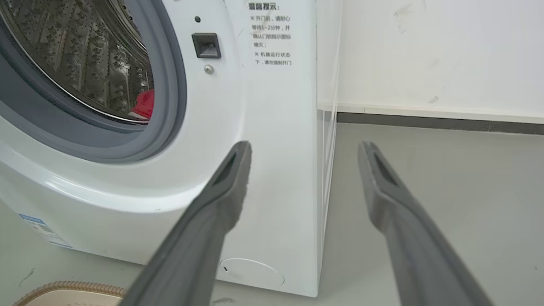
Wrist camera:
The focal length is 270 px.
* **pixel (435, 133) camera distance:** 821 millimeters.
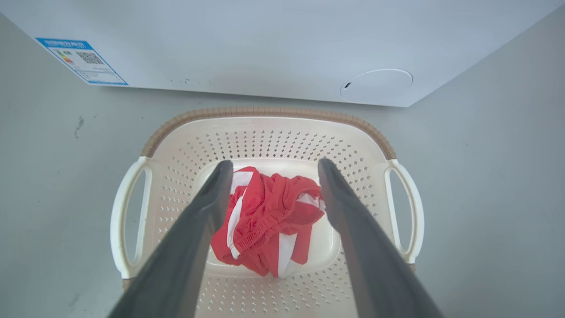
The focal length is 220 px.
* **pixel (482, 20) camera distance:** 229 millimeters.
